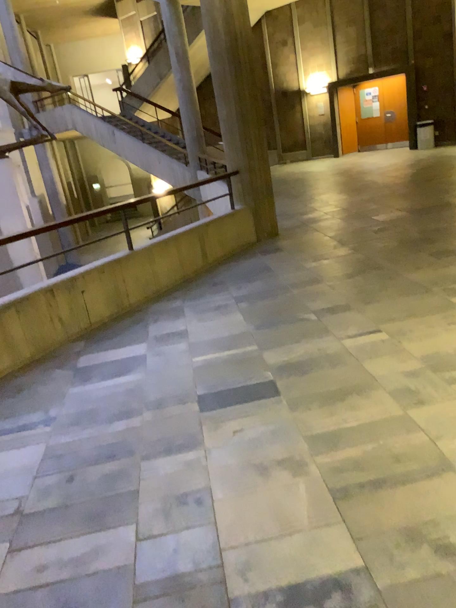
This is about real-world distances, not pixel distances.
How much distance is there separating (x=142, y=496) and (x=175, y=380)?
3.44 feet

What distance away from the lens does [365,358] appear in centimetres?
293

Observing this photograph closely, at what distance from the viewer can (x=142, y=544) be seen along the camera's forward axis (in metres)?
1.85

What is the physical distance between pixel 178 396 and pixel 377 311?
1.57 meters

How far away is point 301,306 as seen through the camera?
12.7 feet

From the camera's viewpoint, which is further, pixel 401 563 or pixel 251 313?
pixel 251 313

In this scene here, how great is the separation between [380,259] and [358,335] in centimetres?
169

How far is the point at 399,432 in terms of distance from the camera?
223 centimetres

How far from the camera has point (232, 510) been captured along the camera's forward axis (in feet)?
6.39

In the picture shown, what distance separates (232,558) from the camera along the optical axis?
68.1 inches

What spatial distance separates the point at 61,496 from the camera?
219 cm

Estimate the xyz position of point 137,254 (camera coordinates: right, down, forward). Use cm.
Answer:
(-83, -40, 470)

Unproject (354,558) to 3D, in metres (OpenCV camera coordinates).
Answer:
(0.41, 0.85, 1.65)

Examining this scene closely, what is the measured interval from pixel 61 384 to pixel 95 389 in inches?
12.0

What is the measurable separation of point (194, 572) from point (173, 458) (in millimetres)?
675

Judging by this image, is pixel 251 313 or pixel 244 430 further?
pixel 251 313

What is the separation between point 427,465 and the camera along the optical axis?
78.7 inches

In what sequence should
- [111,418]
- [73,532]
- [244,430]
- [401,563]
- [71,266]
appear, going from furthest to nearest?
[71,266] > [111,418] > [244,430] > [73,532] > [401,563]

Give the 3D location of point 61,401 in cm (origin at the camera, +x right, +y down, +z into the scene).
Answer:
(-100, 63, 306)

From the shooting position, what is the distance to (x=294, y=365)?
9.85ft

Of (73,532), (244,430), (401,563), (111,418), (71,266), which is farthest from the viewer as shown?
(71,266)

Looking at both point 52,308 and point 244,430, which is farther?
point 52,308

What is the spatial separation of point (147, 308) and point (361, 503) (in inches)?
117
